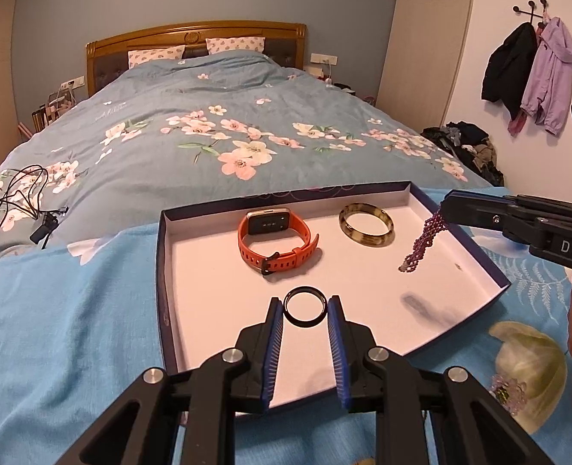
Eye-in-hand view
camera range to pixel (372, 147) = 0.70 meters
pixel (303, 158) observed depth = 0.55 meters
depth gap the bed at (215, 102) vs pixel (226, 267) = 0.59 meters
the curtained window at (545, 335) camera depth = not in view
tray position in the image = (163, 287)
